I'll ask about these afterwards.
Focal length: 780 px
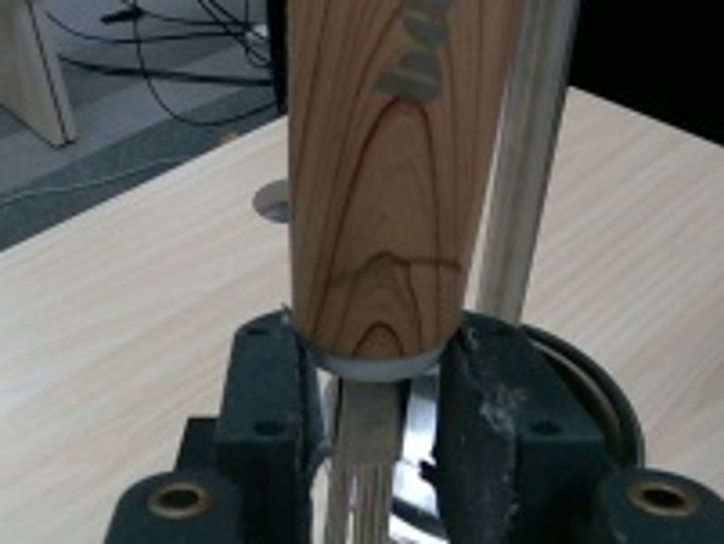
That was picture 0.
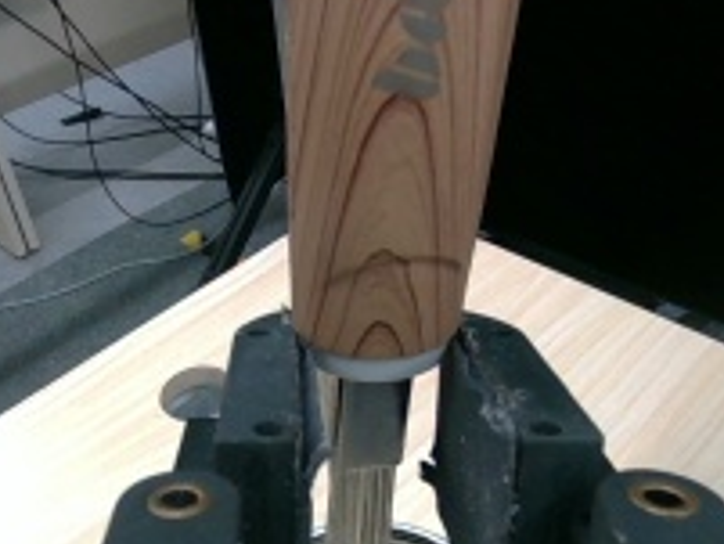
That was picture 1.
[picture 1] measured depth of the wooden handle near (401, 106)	8 cm
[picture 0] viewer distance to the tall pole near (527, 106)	26 cm
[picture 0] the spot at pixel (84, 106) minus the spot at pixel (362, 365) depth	164 cm
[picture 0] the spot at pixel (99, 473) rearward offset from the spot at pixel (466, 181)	26 cm
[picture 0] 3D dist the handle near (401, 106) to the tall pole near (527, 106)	19 cm
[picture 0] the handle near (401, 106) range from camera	8 cm
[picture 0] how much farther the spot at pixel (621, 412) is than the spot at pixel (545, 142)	11 cm
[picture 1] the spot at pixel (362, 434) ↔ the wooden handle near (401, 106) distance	4 cm
